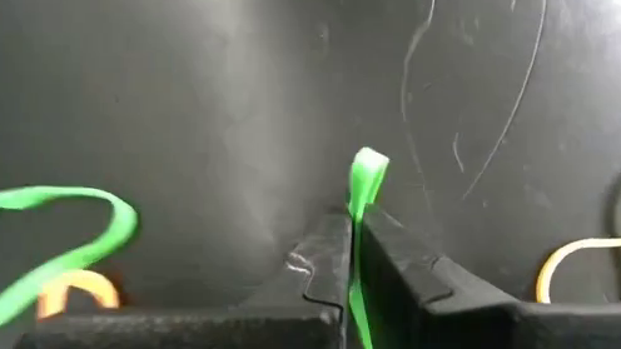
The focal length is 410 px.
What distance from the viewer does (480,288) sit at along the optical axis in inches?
2.54

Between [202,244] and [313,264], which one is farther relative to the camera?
[202,244]

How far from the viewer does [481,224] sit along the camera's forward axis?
0.378ft

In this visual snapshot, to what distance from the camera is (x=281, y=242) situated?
0.117m

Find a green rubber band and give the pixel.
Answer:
(366, 173)

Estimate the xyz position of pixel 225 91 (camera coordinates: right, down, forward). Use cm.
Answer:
(-2.6, -2.6, 12.6)

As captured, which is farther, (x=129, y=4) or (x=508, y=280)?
(x=129, y=4)

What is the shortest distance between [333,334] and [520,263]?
0.316 ft

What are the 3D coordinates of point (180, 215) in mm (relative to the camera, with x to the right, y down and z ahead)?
(-37, 12, 119)

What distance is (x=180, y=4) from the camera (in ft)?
0.435

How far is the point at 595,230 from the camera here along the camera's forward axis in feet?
0.372

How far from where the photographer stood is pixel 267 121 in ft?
0.406

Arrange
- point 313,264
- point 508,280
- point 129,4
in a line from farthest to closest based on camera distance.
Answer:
point 129,4 → point 508,280 → point 313,264

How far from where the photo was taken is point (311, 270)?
70 millimetres

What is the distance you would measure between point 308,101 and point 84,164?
0.070 metres

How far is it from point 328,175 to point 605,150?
0.083 meters

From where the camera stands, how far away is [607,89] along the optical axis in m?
0.121

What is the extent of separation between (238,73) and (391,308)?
0.085 meters
